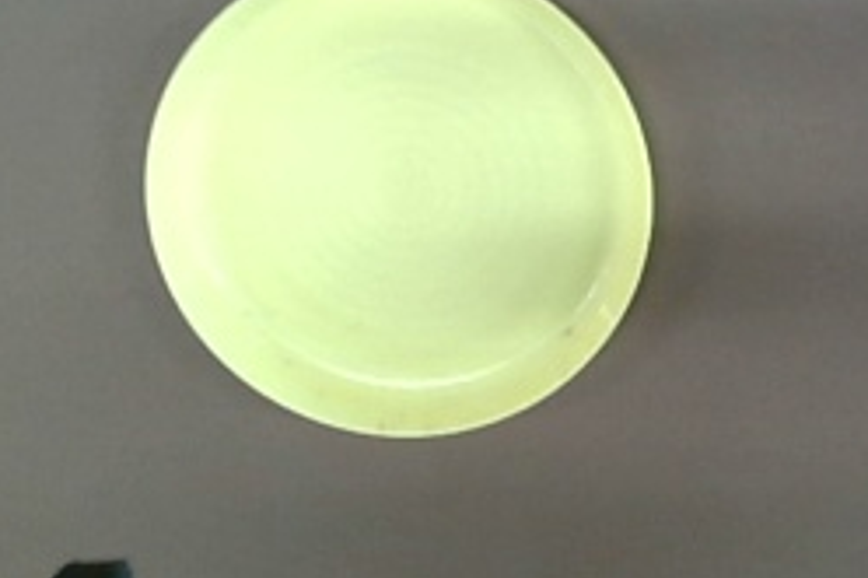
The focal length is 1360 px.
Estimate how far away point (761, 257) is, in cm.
51.6
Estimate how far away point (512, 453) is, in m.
0.533
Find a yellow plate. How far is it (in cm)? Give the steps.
Location: (397, 162)
Opposite edges: (148, 192), (649, 192)
Apparent size = 649 − 148 = 501 px
Actual size ≈ 18.4 cm
Distance = focal length × actual size / apparent size = 1360 × 18.4 / 501 = 49.9 cm
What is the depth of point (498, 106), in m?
0.502
